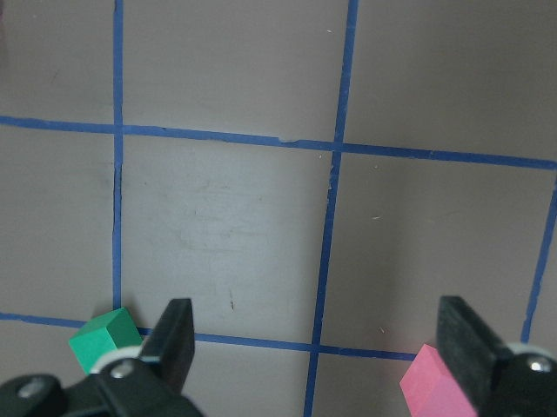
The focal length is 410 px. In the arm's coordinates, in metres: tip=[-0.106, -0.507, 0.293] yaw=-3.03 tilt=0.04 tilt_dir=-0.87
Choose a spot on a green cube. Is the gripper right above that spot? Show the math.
Green cube: pixel (113, 330)
Where the gripper would land: (308, 197)
Offset right in the picture ≈ -0.207 m
Offset up in the picture ≈ -0.135 m
Picture right, in the arm's axes = (cos(yaw), sin(yaw)) = (cos(-3.03), sin(-3.03)) = (-0.994, -0.111)
Picture up, in the arm's axes = (-sin(yaw), cos(yaw)) = (0.111, -0.994)
Move = offset right * picture right + offset up * picture up = -0.207 * (-0.994, -0.111) + (-0.135) * (0.111, -0.994) = (0.191, 0.157) m
Goal = tip + move = (-0.106, -0.507) + (0.191, 0.157) = (0.085, -0.350) m
Distance to move = sqrt(0.191^2 + 0.157^2) = 0.247 m
Lined up (within 0.02 m)? 0.247 >= 0.02, so no
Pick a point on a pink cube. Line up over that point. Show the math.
Pink cube: pixel (432, 391)
Where the gripper would land: (308, 197)
Offset right in the picture ≈ 0.122 m
Offset up in the picture ≈ -0.188 m
Picture right, in the arm's axes = (cos(yaw), sin(yaw)) = (cos(-3.03), sin(-3.03)) = (-0.994, -0.111)
Picture up, in the arm's axes = (-sin(yaw), cos(yaw)) = (0.111, -0.994)
Move = offset right * picture right + offset up * picture up = 0.122 * (-0.994, -0.111) + (-0.188) * (0.111, -0.994) = (-0.142, 0.173) m
Goal = tip + move = (-0.106, -0.507) + (-0.142, 0.173) = (-0.248, -0.334) m
Distance to move = sqrt((-0.142)^2 + 0.173^2) = 0.224 m
Lined up to begin with (within 0.02 m)? 0.224 >= 0.02, so no
